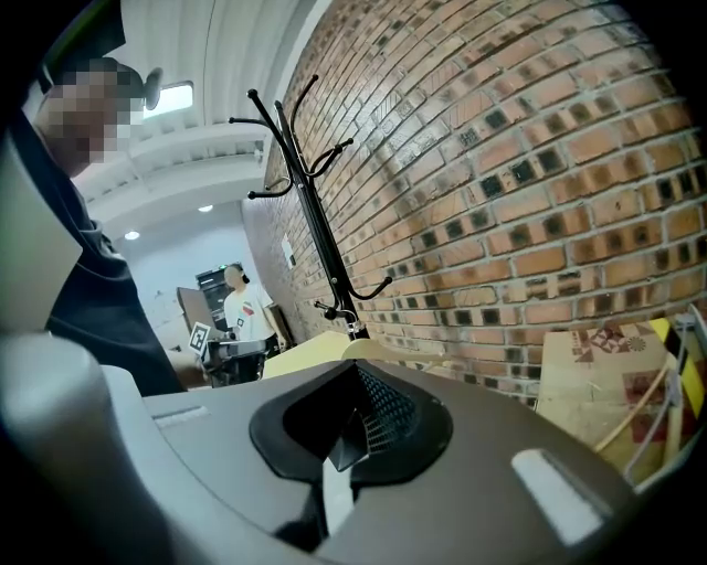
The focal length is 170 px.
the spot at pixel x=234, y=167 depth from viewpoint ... 54.7 inches
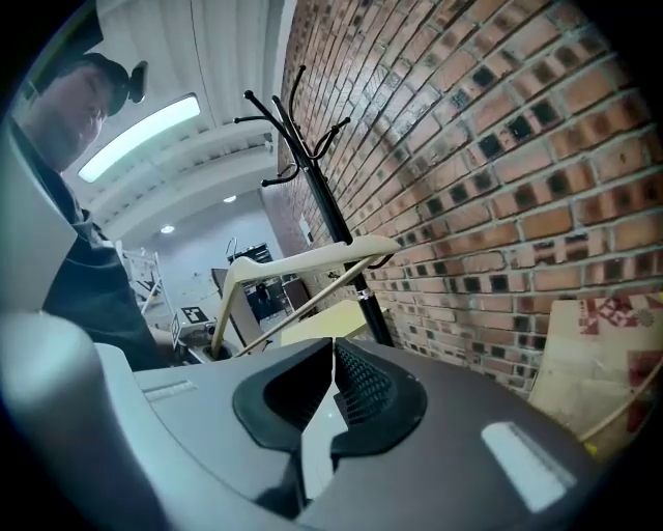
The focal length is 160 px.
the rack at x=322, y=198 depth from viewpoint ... 15.5 inches
